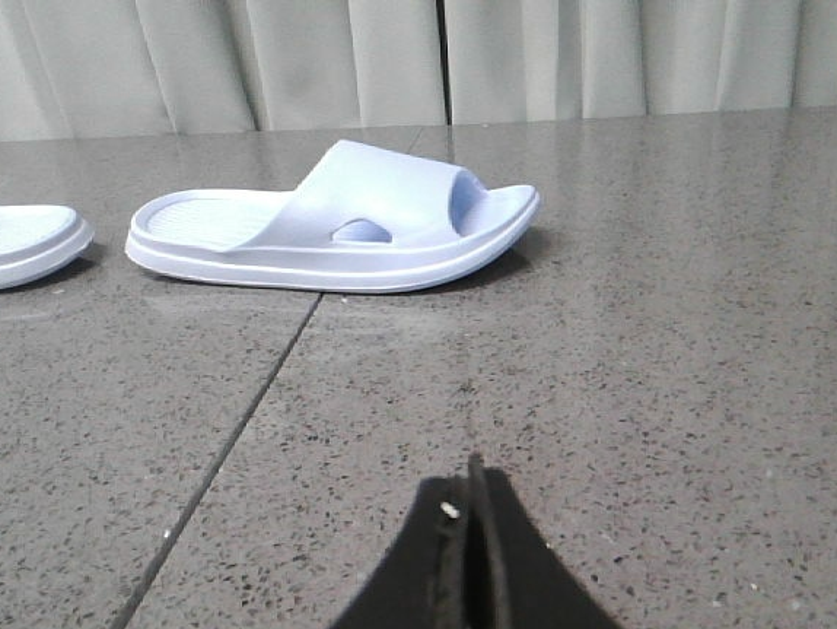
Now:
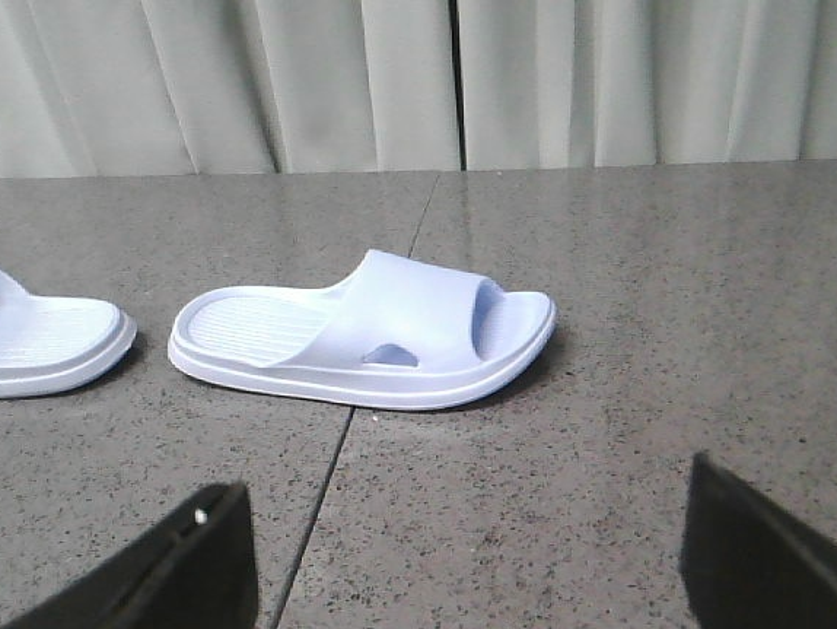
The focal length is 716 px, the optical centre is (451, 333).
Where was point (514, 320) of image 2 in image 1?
[496, 208]
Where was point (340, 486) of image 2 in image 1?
[303, 352]
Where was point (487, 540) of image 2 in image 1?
[463, 389]
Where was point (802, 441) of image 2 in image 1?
[808, 304]
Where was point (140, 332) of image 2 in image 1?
[100, 242]
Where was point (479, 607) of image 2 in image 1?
[451, 442]
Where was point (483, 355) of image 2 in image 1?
[462, 233]
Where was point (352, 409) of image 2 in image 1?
[320, 294]
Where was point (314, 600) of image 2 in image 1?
[266, 442]
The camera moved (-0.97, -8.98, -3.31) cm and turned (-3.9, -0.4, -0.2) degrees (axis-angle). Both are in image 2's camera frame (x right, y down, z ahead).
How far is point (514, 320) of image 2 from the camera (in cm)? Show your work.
Match in image 1: (496, 208)
Lens distortion: small
Without the rotation = (496, 208) rotated by (3.9, 0.4, 0.2) degrees = (502, 157)
Disparity in y = 157 - 320 = -163 px
Pixels from centre = 157 - 333 = -176 px
Depth = (focal length * move down - pixels from centre * move ahead) / disparity = (716 * (-8.98) - (-176) * (-3.31)) / (-163) = (-6429.68 - 582.56) / (-163) = -7012.24 / (-163) = 43.0 cm
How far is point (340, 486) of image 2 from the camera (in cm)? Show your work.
Match in image 1: (303, 352)
Lens distortion: small
Without the rotation = (303, 352) rotated by (3.9, 0.4, 0.2) degrees = (308, 303)
Disparity in y = 303 - 486 = -183 px
Pixels from centre = 303 - 333 = -30 px
Depth = (focal length * move down - pixels from centre * move ahead) / disparity = (716 * (-8.98) - (-30) * (-3.31)) / (-183) = (-6429.68 - 99.3) / (-183) = -6528.98 / (-183) = 35.7 cm
